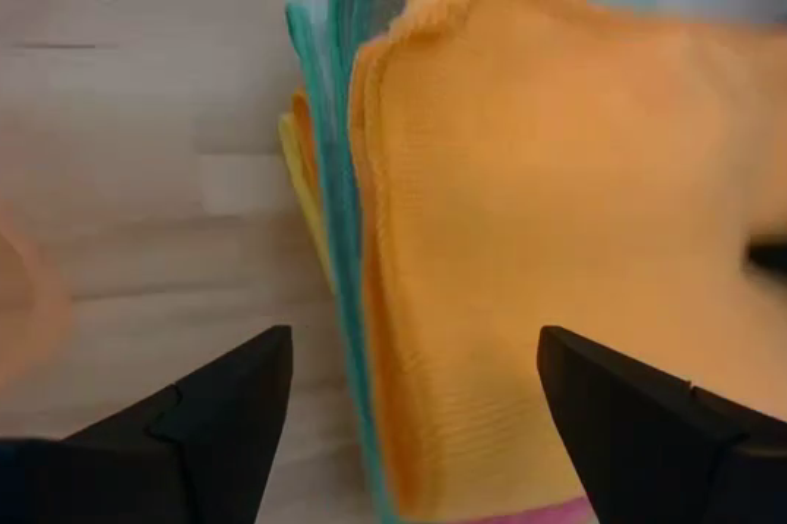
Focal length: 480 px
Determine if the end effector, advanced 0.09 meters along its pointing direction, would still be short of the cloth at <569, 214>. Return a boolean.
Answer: False
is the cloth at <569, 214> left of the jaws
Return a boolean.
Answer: False
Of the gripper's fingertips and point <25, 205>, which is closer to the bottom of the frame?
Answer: The gripper's fingertips
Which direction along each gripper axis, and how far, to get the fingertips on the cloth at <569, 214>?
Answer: Right 0.045 meters; up 0.023 meters; forward 0.038 meters
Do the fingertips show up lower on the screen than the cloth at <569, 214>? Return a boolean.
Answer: True
